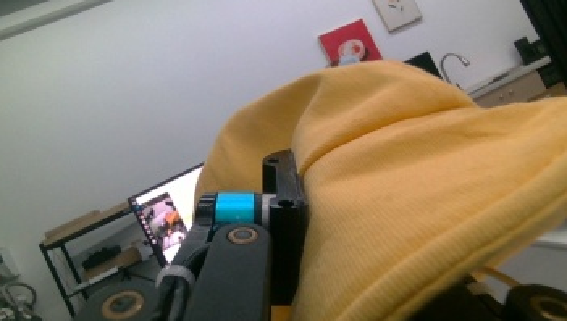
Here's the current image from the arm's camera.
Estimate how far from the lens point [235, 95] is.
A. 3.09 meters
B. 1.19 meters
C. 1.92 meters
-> A
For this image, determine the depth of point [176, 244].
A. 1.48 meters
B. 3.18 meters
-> A
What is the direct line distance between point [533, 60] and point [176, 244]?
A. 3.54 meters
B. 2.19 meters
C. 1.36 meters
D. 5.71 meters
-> A
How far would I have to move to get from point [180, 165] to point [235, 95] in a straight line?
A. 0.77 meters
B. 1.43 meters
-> A
